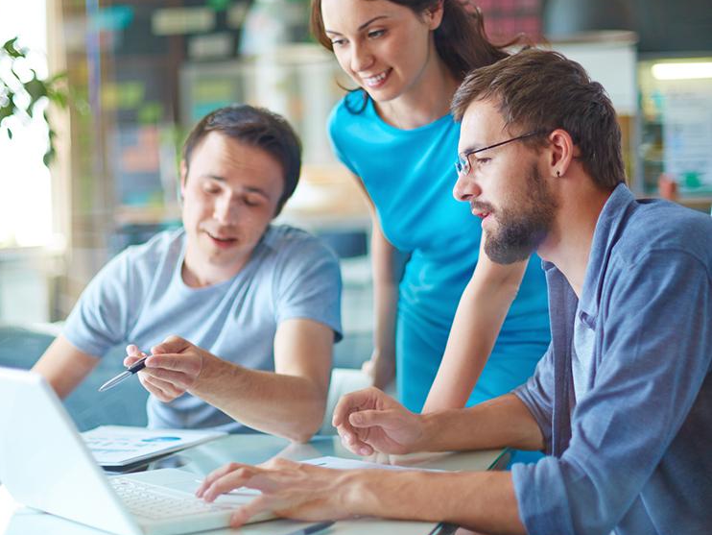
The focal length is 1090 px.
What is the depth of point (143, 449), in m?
1.709
